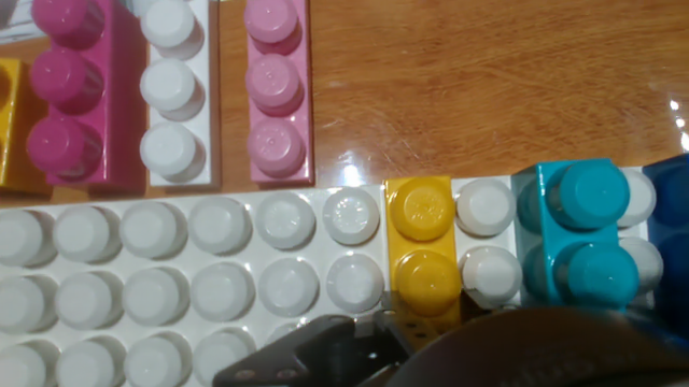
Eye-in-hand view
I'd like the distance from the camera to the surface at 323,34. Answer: 27.6 cm, roughly.
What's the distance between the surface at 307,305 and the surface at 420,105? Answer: Looks like 12.4 cm.
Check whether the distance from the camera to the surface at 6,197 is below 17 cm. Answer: no
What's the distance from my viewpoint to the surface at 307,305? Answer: It's about 23.2 cm away.
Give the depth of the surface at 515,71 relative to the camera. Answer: I'd estimate 27.0 cm.
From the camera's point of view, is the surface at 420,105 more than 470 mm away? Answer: no
